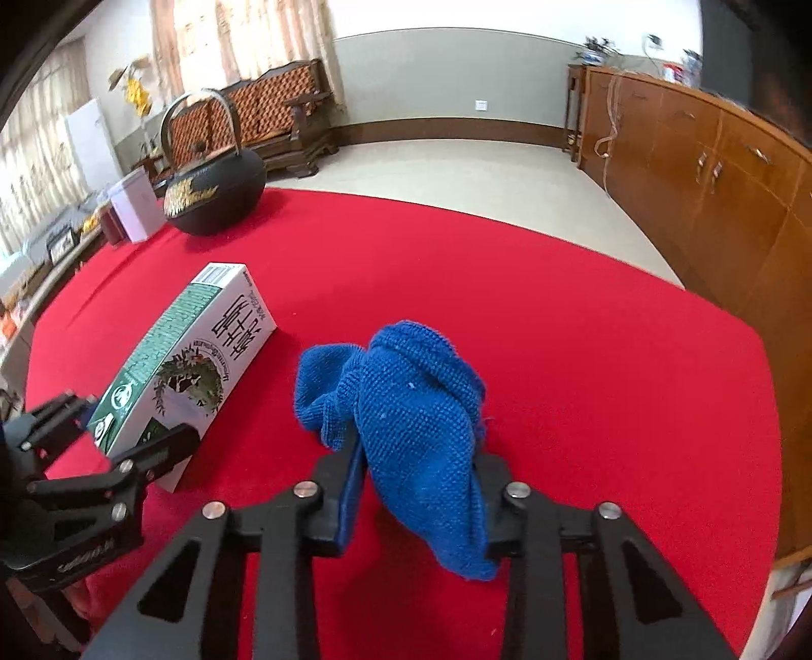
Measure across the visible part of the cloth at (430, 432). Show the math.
Real span ≈ 5.1 cm
Opposite edges: (376, 487), (482, 382)
Span in pixels = √((482 − 376)² + (487 − 382)²) = 149 px
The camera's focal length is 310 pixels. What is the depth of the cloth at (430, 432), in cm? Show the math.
Depth = focal length × real span / span in pixels = 310 × 5.1 / 149 = 10.6 cm
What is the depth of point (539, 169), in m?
1.568
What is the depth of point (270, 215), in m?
0.325
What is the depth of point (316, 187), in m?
1.595
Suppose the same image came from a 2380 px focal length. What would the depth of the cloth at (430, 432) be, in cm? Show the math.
Depth = focal length × real span / span in pixels = 2380 × 5.1 / 149 = 81.5 cm
